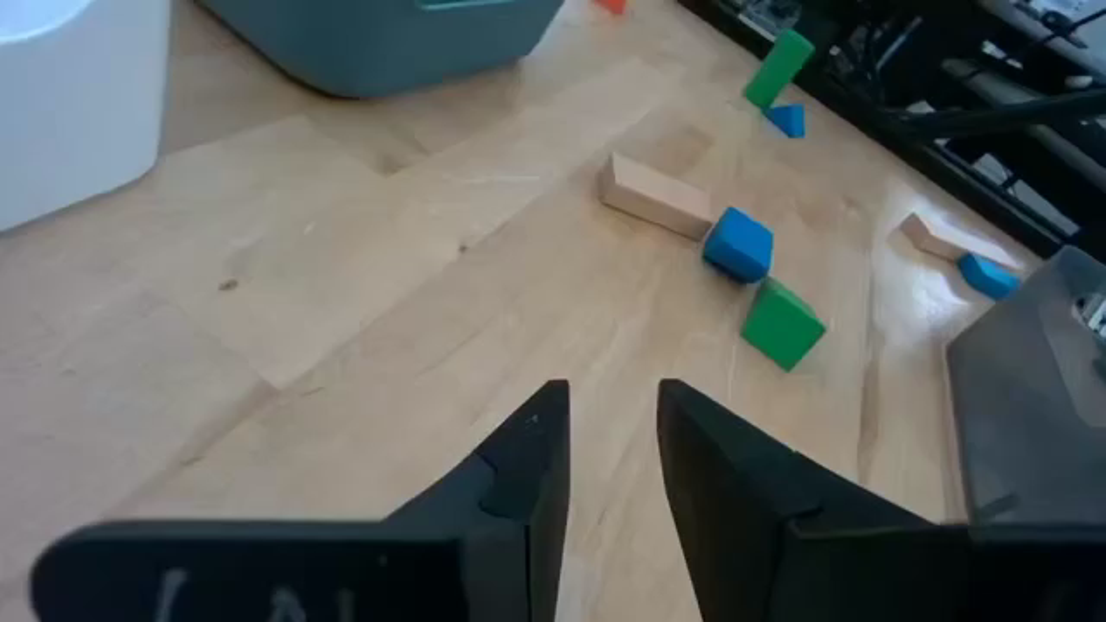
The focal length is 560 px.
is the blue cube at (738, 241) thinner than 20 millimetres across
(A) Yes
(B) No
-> (B) No
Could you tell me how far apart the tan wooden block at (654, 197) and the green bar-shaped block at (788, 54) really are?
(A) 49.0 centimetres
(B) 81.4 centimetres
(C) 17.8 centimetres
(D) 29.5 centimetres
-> (D) 29.5 centimetres
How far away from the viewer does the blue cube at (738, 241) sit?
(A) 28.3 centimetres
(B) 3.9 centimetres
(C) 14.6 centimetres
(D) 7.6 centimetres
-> (A) 28.3 centimetres
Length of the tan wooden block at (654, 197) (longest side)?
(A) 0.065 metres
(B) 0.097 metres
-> (A) 0.065 metres
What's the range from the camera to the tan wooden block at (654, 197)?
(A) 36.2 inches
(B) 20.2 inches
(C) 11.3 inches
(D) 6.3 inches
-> (C) 11.3 inches
